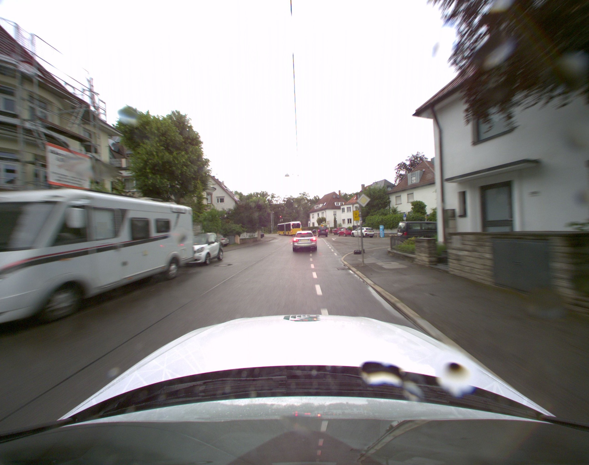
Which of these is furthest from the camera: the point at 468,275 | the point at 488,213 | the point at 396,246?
the point at 396,246

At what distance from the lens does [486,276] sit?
17.5 ft

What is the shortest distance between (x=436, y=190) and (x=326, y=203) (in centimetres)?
6106

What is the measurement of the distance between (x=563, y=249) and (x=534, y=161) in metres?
4.44

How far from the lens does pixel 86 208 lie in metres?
4.52

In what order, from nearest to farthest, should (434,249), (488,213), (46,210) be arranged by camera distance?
(46,210) < (488,213) < (434,249)

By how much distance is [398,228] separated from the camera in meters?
19.2

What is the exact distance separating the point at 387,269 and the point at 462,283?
267cm

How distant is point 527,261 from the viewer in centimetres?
428

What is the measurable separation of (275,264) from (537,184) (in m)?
9.51

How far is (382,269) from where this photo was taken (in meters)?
8.14

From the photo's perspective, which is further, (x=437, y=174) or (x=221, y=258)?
(x=221, y=258)

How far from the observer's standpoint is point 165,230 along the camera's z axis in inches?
287

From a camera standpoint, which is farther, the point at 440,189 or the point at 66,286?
the point at 440,189

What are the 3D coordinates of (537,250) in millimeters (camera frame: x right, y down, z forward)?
(4438, 351, 4089)

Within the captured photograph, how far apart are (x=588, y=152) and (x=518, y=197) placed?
169 cm

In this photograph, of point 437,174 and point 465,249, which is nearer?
point 465,249

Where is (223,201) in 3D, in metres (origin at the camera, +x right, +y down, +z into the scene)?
(-15.15, -5.94, 44.69)

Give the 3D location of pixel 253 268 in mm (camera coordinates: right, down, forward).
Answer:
(-1898, 1534, 9274)

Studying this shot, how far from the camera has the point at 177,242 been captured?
25.9ft

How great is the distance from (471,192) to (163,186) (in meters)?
23.3

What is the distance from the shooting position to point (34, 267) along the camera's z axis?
3.66 m

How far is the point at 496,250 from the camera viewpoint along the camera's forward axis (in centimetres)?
500
